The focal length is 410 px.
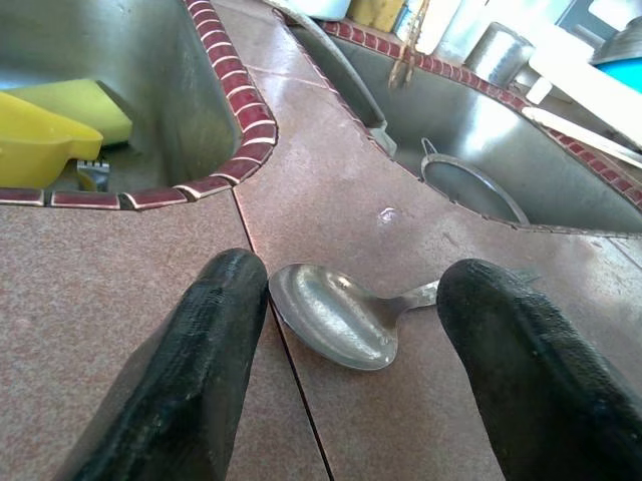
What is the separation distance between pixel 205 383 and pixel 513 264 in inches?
7.19

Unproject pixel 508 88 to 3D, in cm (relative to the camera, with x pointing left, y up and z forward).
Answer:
(-28.2, 23.1, 62.0)

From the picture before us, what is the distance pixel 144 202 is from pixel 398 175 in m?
0.14

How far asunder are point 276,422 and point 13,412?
52mm

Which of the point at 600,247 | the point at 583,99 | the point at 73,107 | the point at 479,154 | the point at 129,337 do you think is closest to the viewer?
the point at 129,337

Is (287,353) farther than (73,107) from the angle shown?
No

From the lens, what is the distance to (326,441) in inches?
3.79

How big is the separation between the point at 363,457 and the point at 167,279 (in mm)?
69

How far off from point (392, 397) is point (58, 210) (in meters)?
0.11

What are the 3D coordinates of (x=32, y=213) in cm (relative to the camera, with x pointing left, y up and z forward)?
(7.9, 0.7, 10.9)

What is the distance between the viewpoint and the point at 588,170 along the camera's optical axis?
1.689 feet

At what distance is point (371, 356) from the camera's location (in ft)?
0.39

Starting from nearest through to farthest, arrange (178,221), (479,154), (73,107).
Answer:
(178,221) < (73,107) < (479,154)

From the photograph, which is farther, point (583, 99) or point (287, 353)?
point (583, 99)

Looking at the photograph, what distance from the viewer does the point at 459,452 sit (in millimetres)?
109

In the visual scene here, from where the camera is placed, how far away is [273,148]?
0.624 ft

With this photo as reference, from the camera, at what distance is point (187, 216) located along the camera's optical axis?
0.434 feet

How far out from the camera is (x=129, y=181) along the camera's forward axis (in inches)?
13.92

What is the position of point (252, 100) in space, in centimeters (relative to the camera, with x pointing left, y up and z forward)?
(4.0, 7.6, 22.3)

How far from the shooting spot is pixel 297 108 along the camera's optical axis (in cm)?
23.4

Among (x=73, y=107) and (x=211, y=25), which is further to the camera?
(x=73, y=107)

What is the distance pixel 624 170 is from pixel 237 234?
56.7 centimetres

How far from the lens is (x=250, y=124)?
20.8 centimetres
